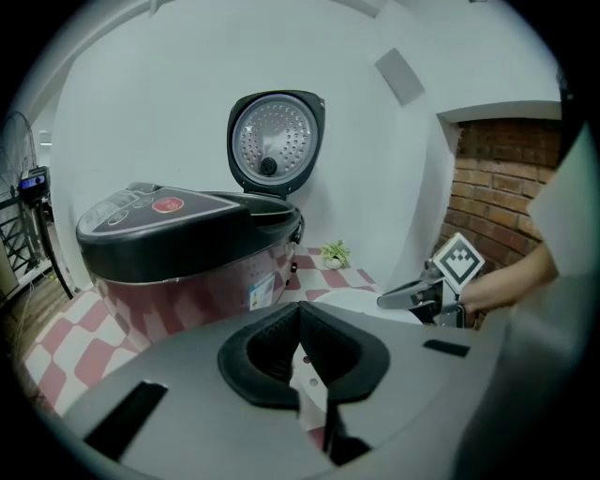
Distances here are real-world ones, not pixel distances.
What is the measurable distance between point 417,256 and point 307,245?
1.569 ft

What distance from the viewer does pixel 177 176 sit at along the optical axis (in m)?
0.39

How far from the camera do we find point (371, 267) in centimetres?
61.8

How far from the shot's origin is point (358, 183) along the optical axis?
1.691 feet

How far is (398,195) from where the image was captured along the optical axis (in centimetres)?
49.5

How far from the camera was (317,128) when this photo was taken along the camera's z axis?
270 millimetres

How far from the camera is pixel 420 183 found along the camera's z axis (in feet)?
1.30

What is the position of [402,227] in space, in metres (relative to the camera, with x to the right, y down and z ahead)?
(0.404, -0.038, 0.479)

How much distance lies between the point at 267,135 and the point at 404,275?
0.72 metres

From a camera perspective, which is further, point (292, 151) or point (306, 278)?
point (306, 278)

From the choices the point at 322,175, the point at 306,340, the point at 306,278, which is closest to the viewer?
the point at 306,340

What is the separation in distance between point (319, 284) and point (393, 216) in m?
0.43

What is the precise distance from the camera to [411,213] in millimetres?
442

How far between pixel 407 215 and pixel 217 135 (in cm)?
73.4

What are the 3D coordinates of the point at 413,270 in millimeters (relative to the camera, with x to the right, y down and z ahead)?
(510, 149, 518)

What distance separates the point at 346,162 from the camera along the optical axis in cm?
48.2

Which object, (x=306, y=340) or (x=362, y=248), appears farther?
(x=362, y=248)

